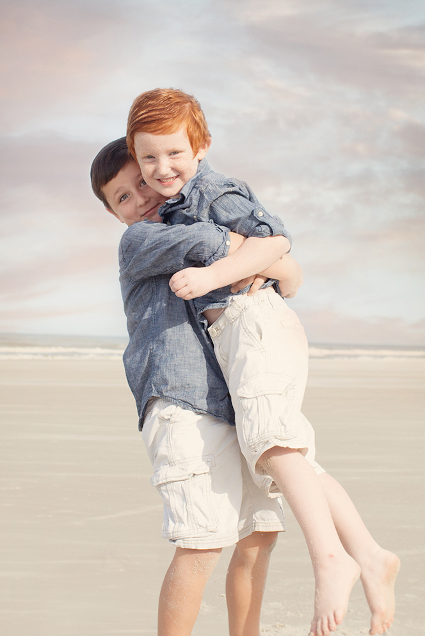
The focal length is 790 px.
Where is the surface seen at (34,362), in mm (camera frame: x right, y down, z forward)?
(-4181, 1031, 18450)

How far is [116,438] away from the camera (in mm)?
6565

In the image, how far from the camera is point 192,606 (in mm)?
2236

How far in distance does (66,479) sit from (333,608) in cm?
319

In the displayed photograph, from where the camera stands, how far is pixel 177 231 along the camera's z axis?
2174 mm

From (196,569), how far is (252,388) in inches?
21.1

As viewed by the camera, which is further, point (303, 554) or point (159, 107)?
point (303, 554)

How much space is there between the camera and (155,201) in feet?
8.04

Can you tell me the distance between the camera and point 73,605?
293 centimetres

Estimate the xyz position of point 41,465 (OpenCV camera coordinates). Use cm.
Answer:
(-115, 99, 534)

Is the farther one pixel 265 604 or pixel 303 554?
pixel 303 554

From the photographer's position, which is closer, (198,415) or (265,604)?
(198,415)

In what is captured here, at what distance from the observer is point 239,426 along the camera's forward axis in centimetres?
215

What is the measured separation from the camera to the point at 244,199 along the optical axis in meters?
2.33

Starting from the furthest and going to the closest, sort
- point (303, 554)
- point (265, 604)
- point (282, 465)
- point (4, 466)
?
point (4, 466) → point (303, 554) → point (265, 604) → point (282, 465)

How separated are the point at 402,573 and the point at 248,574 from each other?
44.7 inches

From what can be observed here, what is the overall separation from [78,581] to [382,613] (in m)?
1.39

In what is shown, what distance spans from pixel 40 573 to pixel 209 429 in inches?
55.1

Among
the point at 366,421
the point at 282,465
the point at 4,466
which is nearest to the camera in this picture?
the point at 282,465

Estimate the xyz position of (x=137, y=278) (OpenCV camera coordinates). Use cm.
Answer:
(-22, -12, 232)

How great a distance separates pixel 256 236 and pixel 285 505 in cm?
302

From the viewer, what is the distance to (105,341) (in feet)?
122

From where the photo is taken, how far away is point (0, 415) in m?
7.83
